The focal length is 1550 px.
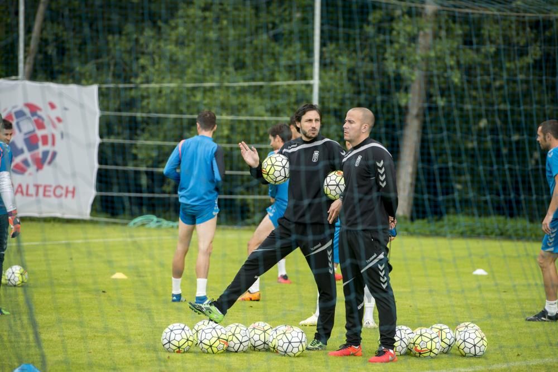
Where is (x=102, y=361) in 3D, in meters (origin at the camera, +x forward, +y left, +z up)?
(11.51, 1.31, -1.30)

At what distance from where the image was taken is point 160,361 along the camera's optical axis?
1155cm

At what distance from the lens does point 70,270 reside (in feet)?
70.5

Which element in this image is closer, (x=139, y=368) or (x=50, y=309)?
(x=139, y=368)

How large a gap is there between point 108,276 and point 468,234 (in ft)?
53.7

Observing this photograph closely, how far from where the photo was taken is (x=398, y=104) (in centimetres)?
4006

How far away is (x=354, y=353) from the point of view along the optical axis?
12289 millimetres

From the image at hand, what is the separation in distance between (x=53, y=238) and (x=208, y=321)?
683 inches

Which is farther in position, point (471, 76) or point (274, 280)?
point (471, 76)

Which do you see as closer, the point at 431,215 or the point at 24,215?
the point at 24,215

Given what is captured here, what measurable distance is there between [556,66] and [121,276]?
20016 millimetres

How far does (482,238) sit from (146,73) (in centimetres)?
1025

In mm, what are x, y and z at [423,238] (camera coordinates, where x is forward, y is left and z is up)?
(34375, -3208, -1175)

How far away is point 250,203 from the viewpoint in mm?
36094

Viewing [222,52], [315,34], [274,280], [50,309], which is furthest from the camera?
[222,52]

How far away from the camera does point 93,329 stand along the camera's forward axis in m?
13.8

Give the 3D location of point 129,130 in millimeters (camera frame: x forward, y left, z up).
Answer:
(38937, 3746, 1386)

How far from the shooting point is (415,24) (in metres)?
38.3

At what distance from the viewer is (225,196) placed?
35.2 meters

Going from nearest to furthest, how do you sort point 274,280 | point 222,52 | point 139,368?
point 139,368 → point 274,280 → point 222,52

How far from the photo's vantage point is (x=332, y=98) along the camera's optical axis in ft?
125

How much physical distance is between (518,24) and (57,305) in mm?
24460

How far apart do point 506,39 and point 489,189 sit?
4589 mm
